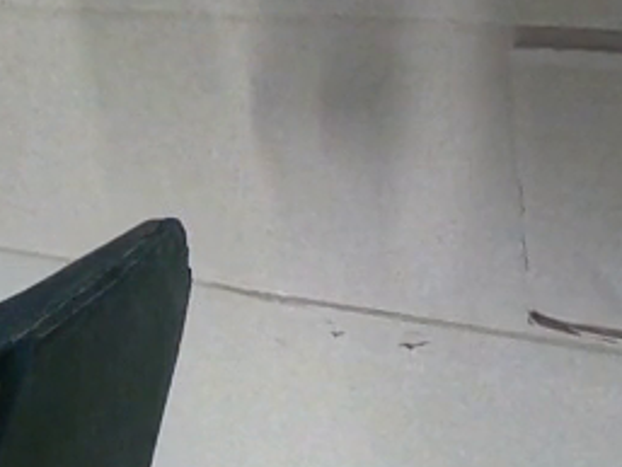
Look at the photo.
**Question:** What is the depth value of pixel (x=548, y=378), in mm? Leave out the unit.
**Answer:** 174

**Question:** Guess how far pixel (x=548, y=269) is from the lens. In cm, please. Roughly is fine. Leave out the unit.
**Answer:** 16

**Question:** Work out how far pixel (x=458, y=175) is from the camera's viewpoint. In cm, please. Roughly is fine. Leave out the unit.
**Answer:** 16

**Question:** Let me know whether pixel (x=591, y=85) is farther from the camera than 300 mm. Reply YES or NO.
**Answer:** NO

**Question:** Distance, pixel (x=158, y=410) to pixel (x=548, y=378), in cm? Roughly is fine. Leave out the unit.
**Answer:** 7

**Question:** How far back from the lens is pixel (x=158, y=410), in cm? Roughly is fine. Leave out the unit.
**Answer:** 14

